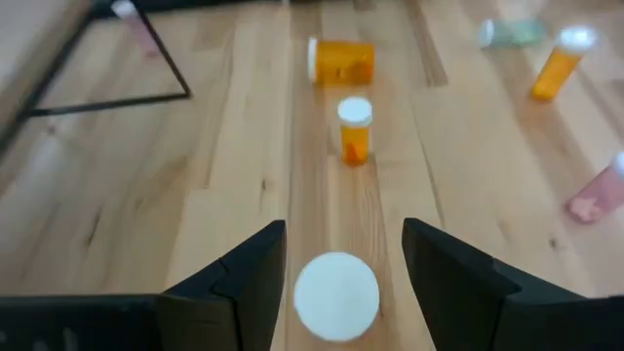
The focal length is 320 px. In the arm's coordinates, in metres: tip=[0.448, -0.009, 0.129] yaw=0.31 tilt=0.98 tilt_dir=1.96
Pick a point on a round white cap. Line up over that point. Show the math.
Round white cap: pixel (336, 288)
Where the gripper would land: (349, 292)
Gap right in the image ≈ -0.006 m
Gap up in the image ≈ 0.002 m
Image right, in the arm's axes = (cos(yaw), sin(yaw)) = (cos(0.31), sin(0.31)) = (0.952, 0.305)
Image up, in the arm's axes = (-sin(yaw), cos(yaw)) = (-0.305, 0.952)
Move = gap right · image right + gap up · image up = -0.006 · (0.952, 0.305) + 0.002 · (-0.305, 0.952) = (-0.006, 0.000) m
New position = tip + move = (0.448, -0.009) + (-0.006, 0.000) = (0.442, -0.009) m
Distance to move = √((-0.006)² + 0.000²) = 0.006 m
Lined up before the move (within 0.02 m)? 0.006 < 0.02, so yes
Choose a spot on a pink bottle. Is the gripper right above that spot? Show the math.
Pink bottle: pixel (599, 199)
Where the gripper would land: (349, 292)
Gap right in the image ≈ 0.182 m
Gap up in the image ≈ 0.071 m
Image right, in the arm's axes = (cos(yaw), sin(yaw)) = (cos(0.31), sin(0.31)) = (0.952, 0.305)
Image up, in the arm's axes = (-sin(yaw), cos(yaw)) = (-0.305, 0.952)
Move = gap right · image right + gap up · image up = 0.182 · (0.952, 0.305) + 0.071 · (-0.305, 0.952) = (0.152, 0.123) m
New position = tip + move = (0.448, -0.009) + (0.152, 0.123) = (0.600, 0.114) m
Distance to move = √(0.152² + 0.123²) = 0.196 m
Lined up (within 0.02 m)? 0.196 ≥ 0.02, so no
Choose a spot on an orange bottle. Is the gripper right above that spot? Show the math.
Orange bottle: pixel (341, 59)
Where the gripper would land: (349, 292)
Gap right in the image ≈ 0.007 m, after correcting for the viewing angle (in raw pixels, the point is left of the landing spot)
Gap up in the image ≈ 0.245 m
Image right, in the arm's axes = (cos(yaw), sin(yaw)) = (cos(0.31), sin(0.31)) = (0.952, 0.305)
Image up, in the arm's axes = (-sin(yaw), cos(yaw)) = (-0.305, 0.952)
Move = gap right · image right + gap up · image up = 0.007 · (0.952, 0.305) + 0.245 · (-0.305, 0.952) = (-0.068, 0.235) m
New position = tip + move = (0.448, -0.009) + (-0.068, 0.235) = (0.380, 0.226) m
Distance to move = √((-0.068)² + 0.235²) = 0.245 m
Lined up (within 0.02 m)? 0.245 ≥ 0.02, so no
